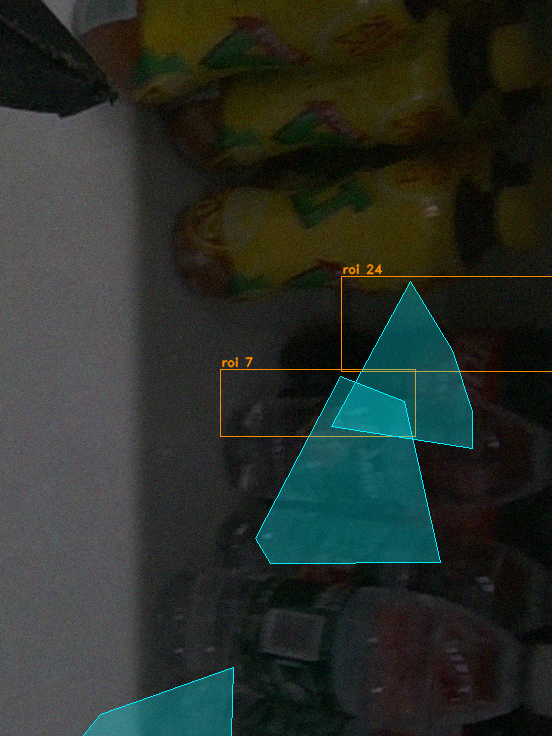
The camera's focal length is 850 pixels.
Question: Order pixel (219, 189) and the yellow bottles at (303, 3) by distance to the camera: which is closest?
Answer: The yellow bottles at (303, 3), it seems.

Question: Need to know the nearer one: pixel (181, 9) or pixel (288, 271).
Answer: That would be pixel (181, 9).

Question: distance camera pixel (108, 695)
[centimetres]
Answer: Roughly 43.7 cm from the viewpoint.

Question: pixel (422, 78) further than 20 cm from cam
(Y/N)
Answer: Y.

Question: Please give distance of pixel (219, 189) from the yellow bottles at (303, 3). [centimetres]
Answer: 14.4 cm

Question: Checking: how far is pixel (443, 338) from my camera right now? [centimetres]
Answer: Maybe 53.3 cm.

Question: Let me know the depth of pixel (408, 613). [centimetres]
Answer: 40.7 cm from the camera.

